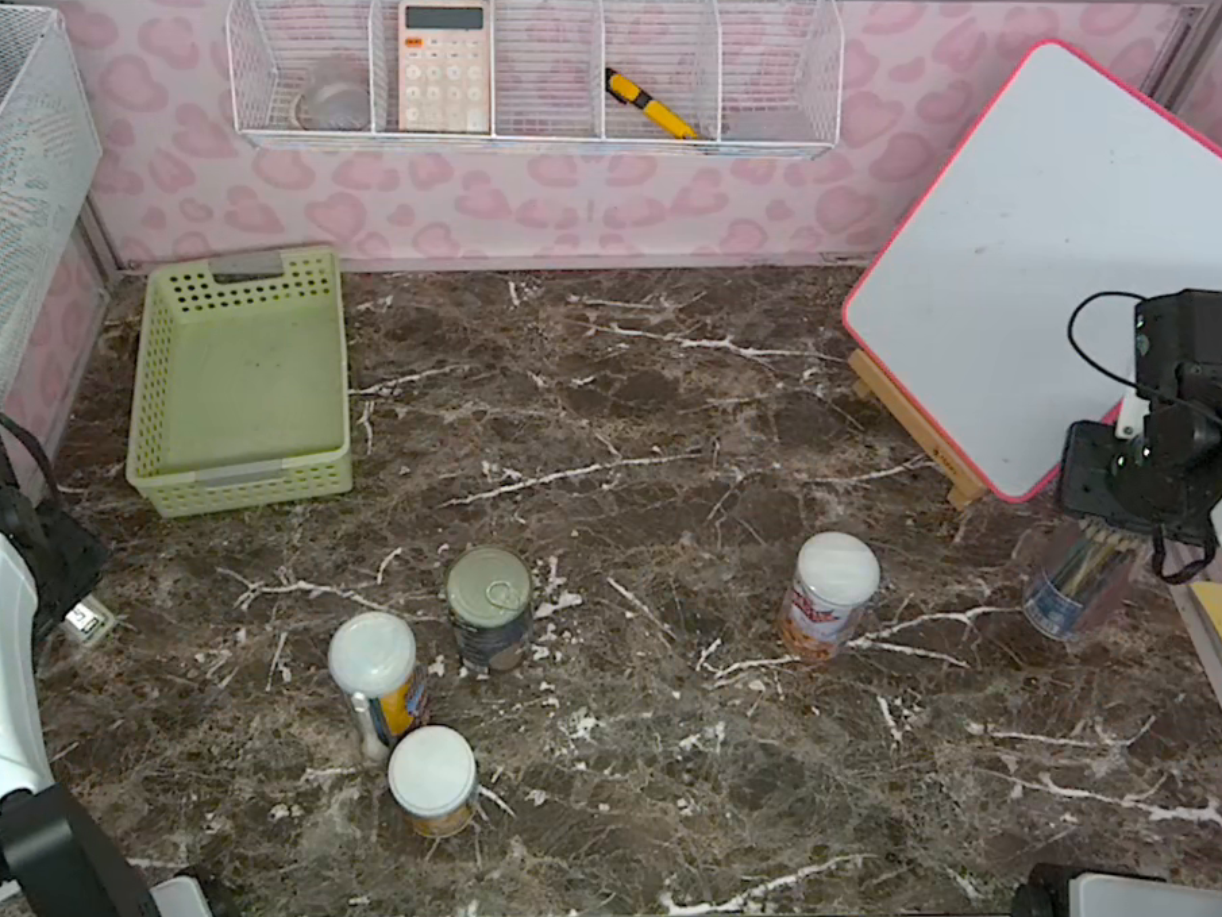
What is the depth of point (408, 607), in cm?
95.4
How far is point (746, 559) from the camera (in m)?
0.979
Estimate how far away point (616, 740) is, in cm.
86.9
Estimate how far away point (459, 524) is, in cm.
100.7
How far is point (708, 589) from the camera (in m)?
0.960
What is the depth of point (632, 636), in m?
0.932
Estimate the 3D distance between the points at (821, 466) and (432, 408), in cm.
41.7
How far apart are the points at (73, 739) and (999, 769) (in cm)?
79.2
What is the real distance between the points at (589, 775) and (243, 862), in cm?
28.8
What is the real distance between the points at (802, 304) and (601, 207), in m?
0.265
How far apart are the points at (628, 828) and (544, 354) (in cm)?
50.9
